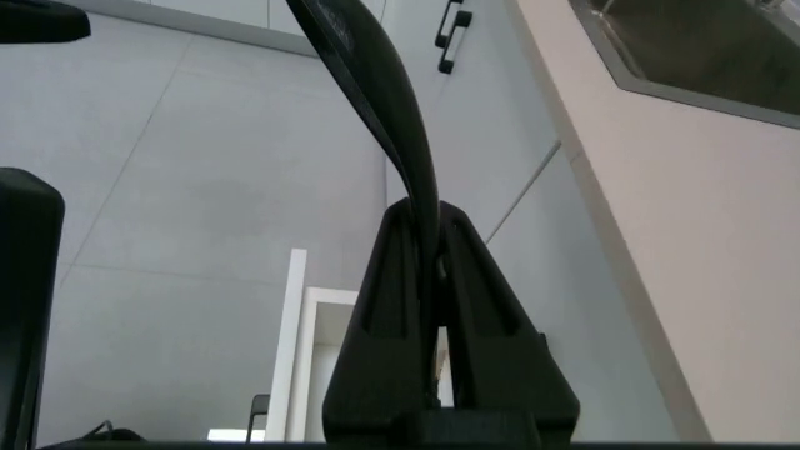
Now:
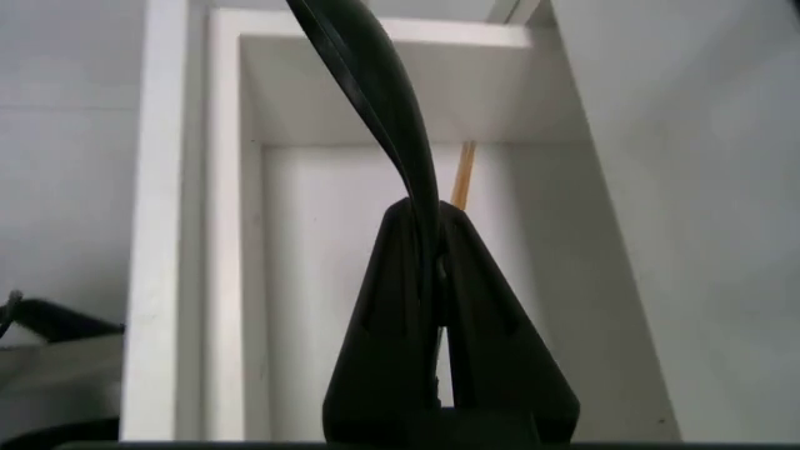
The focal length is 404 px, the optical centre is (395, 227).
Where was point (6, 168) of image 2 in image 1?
[115, 310]
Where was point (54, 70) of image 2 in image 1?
[165, 240]
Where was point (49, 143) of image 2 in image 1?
[148, 293]
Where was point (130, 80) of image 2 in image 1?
[216, 252]
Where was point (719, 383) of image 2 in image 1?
out of view
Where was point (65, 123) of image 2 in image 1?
[163, 279]
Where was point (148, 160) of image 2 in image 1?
[282, 376]
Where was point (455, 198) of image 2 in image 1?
hidden
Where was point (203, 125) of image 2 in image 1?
[300, 349]
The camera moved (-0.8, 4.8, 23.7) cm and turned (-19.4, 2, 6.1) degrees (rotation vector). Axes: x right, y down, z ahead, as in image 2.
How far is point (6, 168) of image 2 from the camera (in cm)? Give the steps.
Match in image 1: (115, 310)
Lens distortion: small
Corrected for the turn = (115, 310) rotated by (19.4, -2, -6.1) degrees = (104, 202)
Disparity in x = 104 - 6 = 98 px
Pixels from centre = 104 - 395 = -291 px
Depth = (focal length × move right - pixels from centre × move ahead) / disparity = (404 × (-0.8) - (-291) × 23.7) / 98 = (-323.2 - (-6896.7)) / 98 = 6573.5 / 98 = 67.1 cm
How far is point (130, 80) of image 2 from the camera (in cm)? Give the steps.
Match in image 1: (216, 252)
Lens distortion: small
Corrected for the turn = (216, 252) rotated by (19.4, -2, -6.1) degrees = (190, 133)
Disparity in x = 190 - 130 = 60 px
Pixels from centre = 190 - 395 = -205 px
Depth = (focal length × move right - pixels from centre × move ahead) / disparity = (404 × (-0.8) - (-205) × 23.7) / 60 = (-323.2 - (-4858.5)) / 60 = 4535.3 / 60 = 75.6 cm
